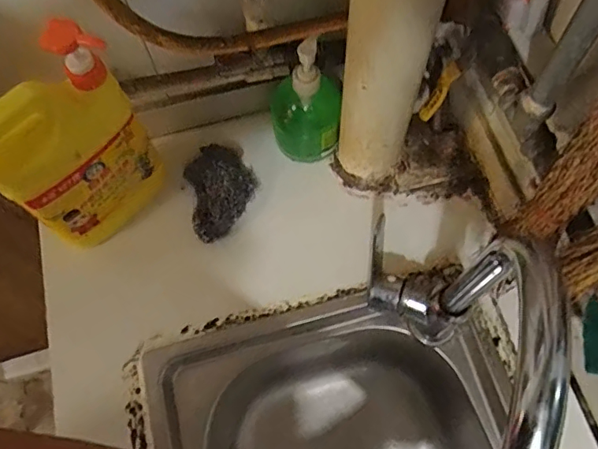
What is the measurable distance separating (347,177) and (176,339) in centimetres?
28.0

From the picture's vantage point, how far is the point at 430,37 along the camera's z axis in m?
0.43

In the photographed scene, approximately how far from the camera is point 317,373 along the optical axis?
68.5 cm

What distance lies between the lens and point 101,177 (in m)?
0.54

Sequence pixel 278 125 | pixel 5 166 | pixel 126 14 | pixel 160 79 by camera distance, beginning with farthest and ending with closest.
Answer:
pixel 278 125
pixel 160 79
pixel 5 166
pixel 126 14

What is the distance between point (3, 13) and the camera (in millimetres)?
495

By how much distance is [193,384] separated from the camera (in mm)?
584

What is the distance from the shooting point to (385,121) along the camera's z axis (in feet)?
1.70

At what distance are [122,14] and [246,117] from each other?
10.90 inches

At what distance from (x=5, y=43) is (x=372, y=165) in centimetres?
40.9

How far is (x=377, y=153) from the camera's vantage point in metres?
0.57

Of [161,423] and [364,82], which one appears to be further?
[161,423]

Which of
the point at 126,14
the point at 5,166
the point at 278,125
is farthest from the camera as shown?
the point at 278,125

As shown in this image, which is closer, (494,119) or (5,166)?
(5,166)

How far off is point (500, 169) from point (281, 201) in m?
0.26

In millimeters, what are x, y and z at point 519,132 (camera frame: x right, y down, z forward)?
(186, -77, 446)

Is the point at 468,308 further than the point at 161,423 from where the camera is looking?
No

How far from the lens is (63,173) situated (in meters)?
0.49

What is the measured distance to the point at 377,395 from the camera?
27.49 inches

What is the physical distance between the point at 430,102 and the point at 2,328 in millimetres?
1014

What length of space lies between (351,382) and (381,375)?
40 millimetres

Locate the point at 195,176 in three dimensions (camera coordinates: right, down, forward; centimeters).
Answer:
(-12.2, -5.7, 62.6)

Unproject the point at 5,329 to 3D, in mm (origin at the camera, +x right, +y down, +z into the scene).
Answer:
(-623, 222, 1126)
